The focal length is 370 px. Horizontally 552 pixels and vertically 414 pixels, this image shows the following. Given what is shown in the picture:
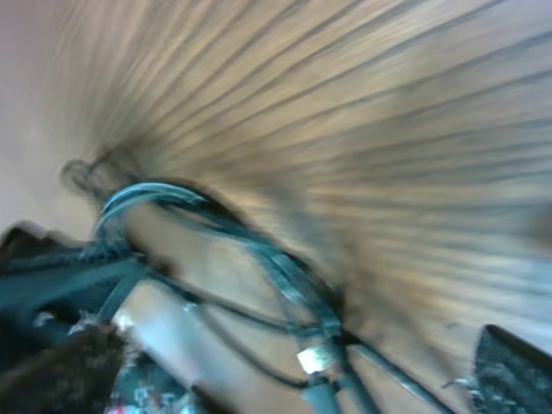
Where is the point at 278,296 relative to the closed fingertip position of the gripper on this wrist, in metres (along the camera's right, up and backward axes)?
(-0.005, -0.020, -0.132)

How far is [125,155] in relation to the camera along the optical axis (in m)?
0.31

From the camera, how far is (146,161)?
0.28 m

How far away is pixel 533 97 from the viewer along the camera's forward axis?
0.08m

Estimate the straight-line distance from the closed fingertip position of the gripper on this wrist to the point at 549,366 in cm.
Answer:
5.3

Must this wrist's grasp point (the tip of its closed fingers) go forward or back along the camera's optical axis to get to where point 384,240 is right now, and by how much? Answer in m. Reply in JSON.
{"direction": "forward", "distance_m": 0.041}

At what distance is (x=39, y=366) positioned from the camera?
72 millimetres

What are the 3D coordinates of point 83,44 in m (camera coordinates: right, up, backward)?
(-0.128, 0.109, -0.257)

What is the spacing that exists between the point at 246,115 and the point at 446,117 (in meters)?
0.09

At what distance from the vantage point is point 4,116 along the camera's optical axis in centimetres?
72.4

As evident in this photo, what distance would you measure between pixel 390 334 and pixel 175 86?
159mm

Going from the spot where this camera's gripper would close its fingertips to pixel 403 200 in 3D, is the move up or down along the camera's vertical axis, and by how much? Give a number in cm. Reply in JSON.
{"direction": "up", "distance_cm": 3.6}

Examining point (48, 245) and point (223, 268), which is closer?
point (48, 245)

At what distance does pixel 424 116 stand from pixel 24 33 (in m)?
0.39

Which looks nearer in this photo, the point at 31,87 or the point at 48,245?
the point at 48,245

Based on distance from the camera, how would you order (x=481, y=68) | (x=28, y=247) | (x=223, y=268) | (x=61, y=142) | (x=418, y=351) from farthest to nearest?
(x=61, y=142) > (x=223, y=268) > (x=28, y=247) > (x=418, y=351) > (x=481, y=68)

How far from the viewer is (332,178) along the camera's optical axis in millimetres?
140

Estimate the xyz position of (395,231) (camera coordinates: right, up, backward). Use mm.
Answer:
(42, -9, -130)

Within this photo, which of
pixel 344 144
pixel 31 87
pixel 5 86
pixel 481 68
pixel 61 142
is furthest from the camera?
pixel 5 86

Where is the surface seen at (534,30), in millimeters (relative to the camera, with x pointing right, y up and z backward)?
(53, 36, -72)

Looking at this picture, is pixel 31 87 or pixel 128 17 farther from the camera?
pixel 31 87

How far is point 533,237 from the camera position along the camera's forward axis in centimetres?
9.3

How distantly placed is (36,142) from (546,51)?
69.3 centimetres

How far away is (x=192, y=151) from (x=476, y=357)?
6.84 inches

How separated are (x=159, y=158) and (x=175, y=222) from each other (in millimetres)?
62

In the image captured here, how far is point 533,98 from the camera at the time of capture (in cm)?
7.8

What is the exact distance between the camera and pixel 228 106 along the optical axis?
167 millimetres
